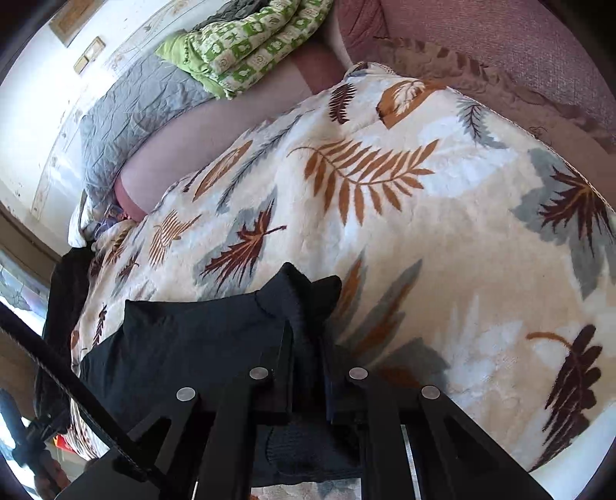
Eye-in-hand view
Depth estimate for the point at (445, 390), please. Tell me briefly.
Estimated at 10.1cm.
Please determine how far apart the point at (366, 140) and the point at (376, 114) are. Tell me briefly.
The distance is about 6.9cm.
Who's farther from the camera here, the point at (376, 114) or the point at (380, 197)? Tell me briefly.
The farther one is the point at (376, 114).
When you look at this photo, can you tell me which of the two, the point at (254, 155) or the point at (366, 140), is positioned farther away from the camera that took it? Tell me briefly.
the point at (254, 155)
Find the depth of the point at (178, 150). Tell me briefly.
I'd say 53.5cm.
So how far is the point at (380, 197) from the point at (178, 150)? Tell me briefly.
I get 59.6cm.
